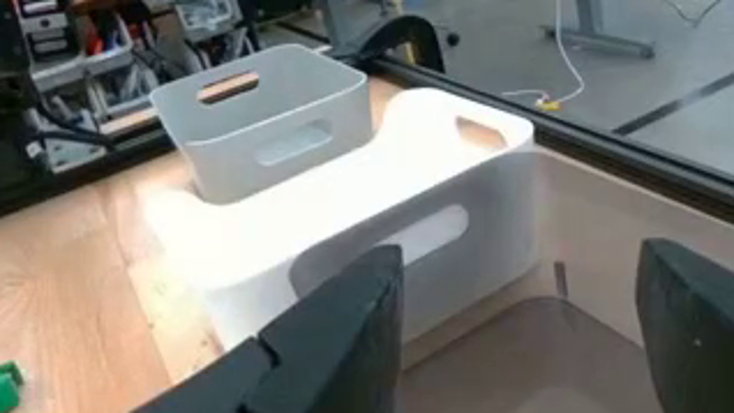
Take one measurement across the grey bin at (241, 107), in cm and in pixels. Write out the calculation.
Physical size ≈ 14.9 cm
Edges: (180, 151), (363, 75)
Apparent size = √((363 - 180)² + (151 - 75)²) = 198 px
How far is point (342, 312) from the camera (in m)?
0.080
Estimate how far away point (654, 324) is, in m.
0.098
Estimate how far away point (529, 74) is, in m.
3.192
